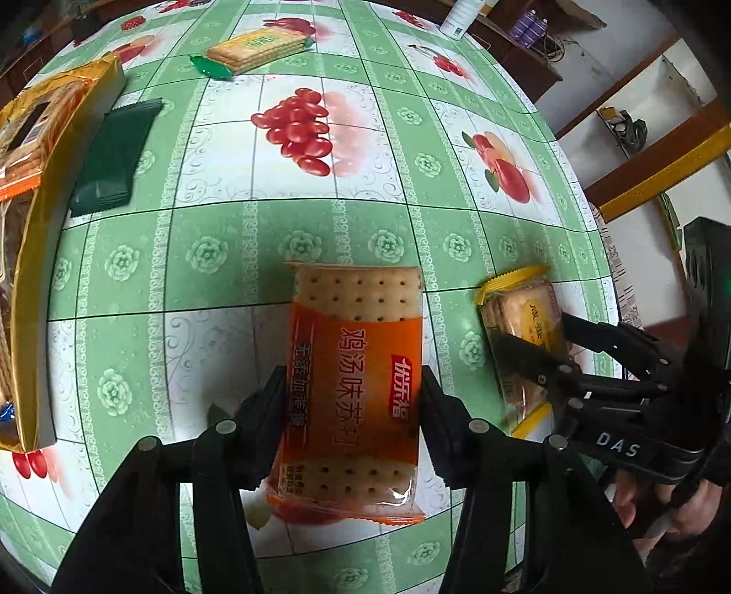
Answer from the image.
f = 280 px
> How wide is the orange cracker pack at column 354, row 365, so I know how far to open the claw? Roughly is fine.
5 cm.
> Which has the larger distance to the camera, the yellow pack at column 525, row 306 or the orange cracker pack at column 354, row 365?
The yellow pack.
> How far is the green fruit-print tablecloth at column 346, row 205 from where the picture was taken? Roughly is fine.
15 cm.
